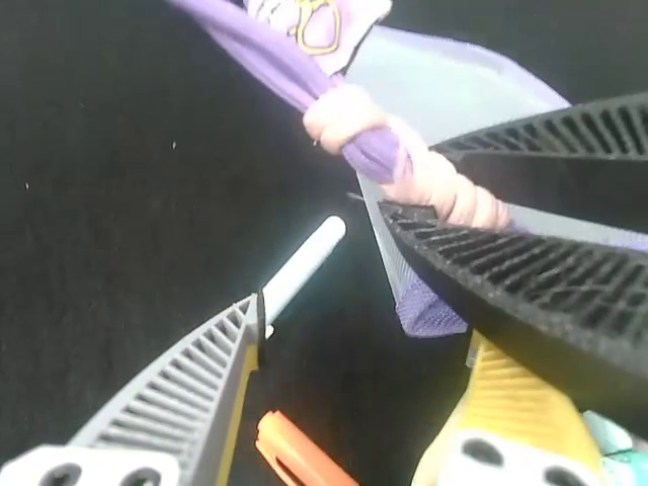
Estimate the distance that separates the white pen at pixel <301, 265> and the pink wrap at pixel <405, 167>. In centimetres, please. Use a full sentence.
distance from the white pen at pixel <301, 265> to the pink wrap at pixel <405, 167> is roughly 11 cm

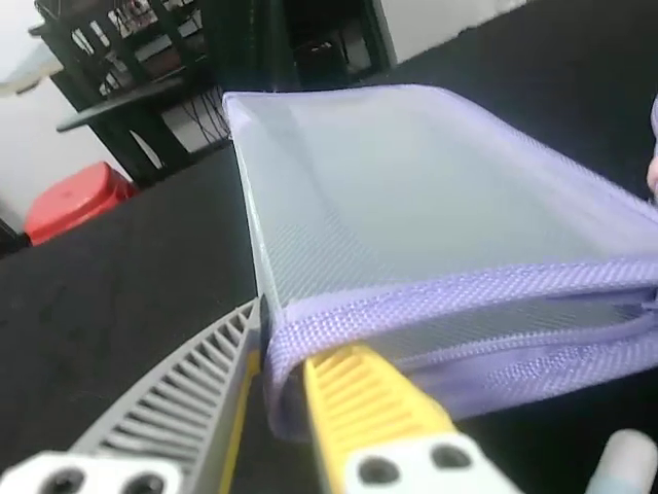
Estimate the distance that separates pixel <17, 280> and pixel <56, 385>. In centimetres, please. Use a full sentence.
distance from pixel <17, 280> to pixel <56, 385> is roughly 19 cm

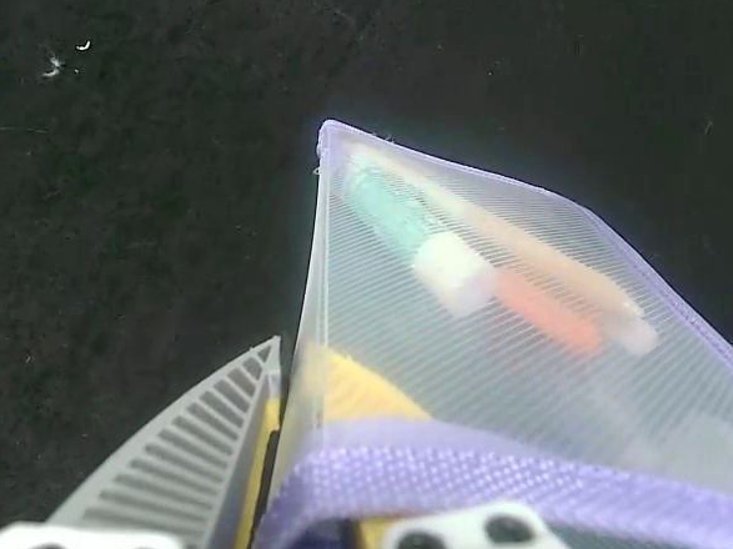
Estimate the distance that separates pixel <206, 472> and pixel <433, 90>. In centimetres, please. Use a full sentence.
distance from pixel <206, 472> to pixel <433, 90> is roughly 22 cm

